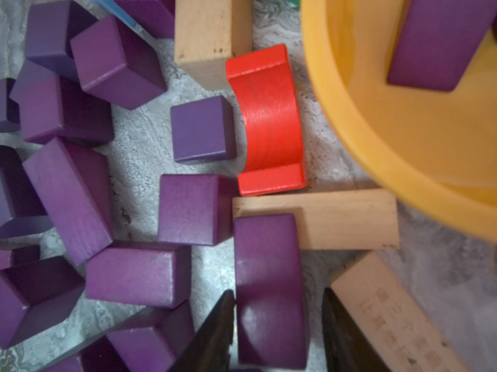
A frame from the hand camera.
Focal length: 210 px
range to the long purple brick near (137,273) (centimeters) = 11
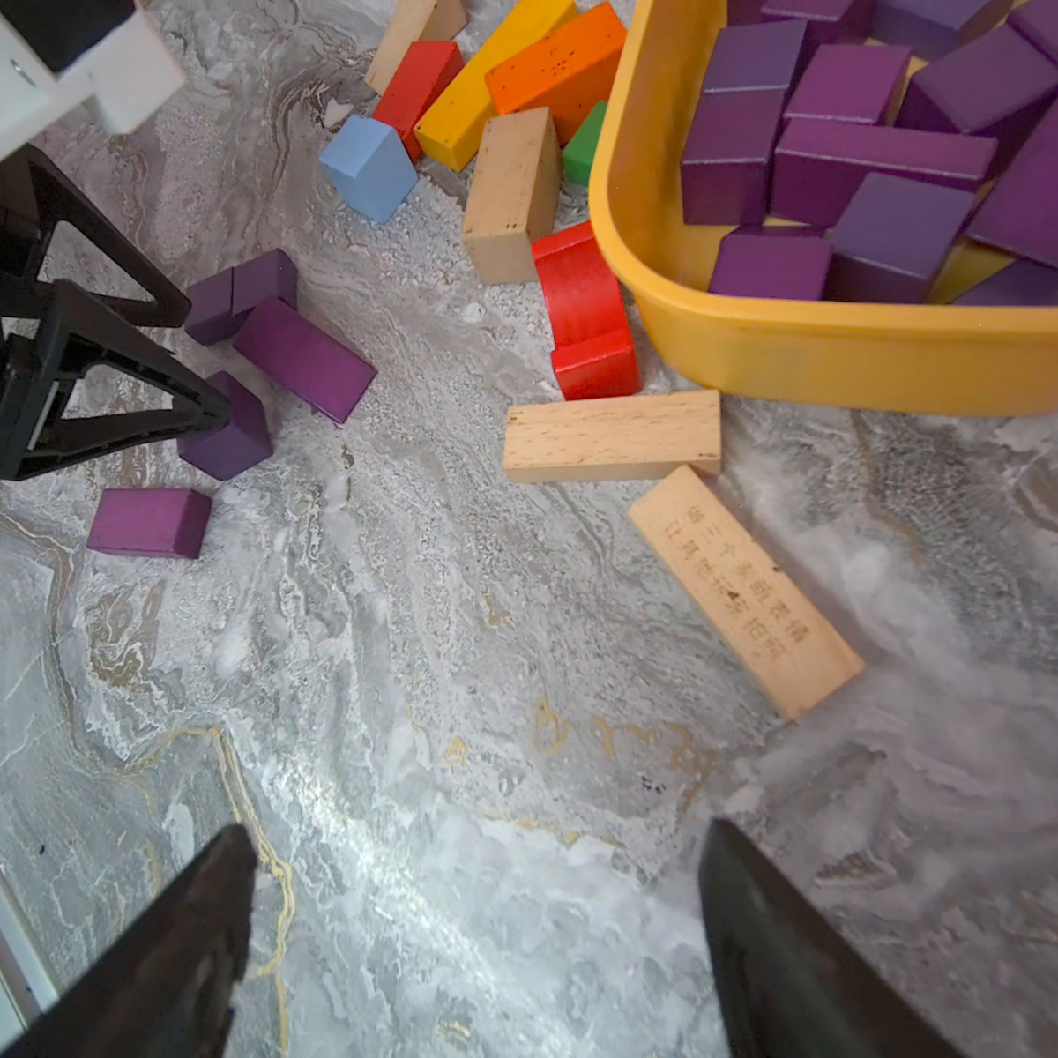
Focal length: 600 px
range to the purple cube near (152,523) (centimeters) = 28
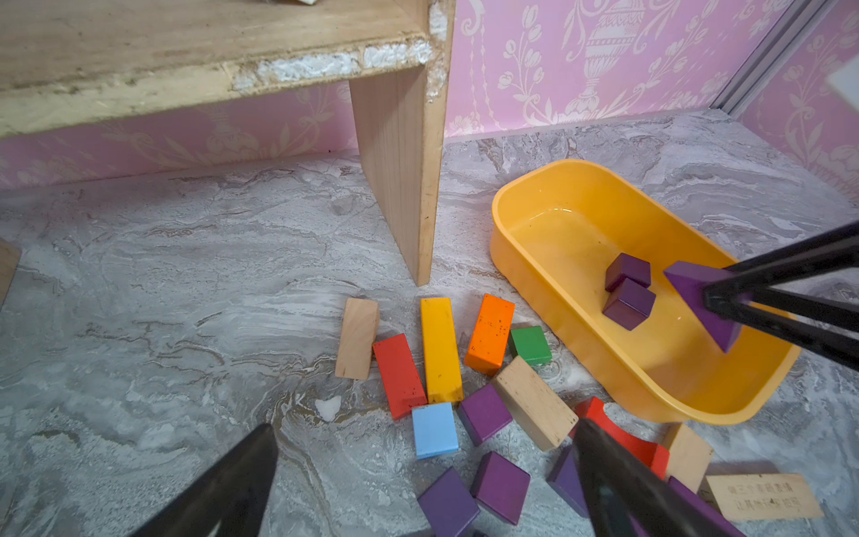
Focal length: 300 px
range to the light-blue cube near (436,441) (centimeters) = 21
